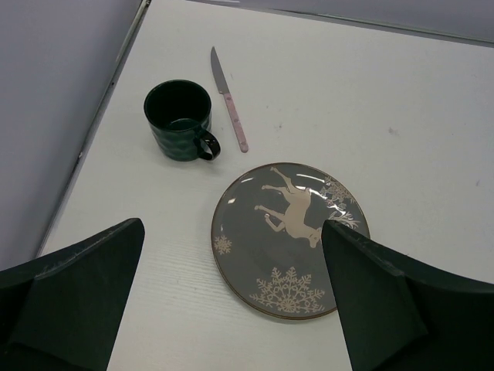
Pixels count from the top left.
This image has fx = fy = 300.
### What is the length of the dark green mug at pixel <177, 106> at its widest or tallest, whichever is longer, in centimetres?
11.2 centimetres.

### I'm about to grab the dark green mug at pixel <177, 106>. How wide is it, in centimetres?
Something like 7.7 centimetres.

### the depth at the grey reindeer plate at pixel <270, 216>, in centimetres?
About 42.1 centimetres from the camera.

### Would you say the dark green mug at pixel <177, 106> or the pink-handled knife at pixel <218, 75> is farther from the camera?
The pink-handled knife is more distant.

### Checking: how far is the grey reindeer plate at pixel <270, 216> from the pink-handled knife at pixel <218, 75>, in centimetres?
Roughly 27.9 centimetres in a straight line.

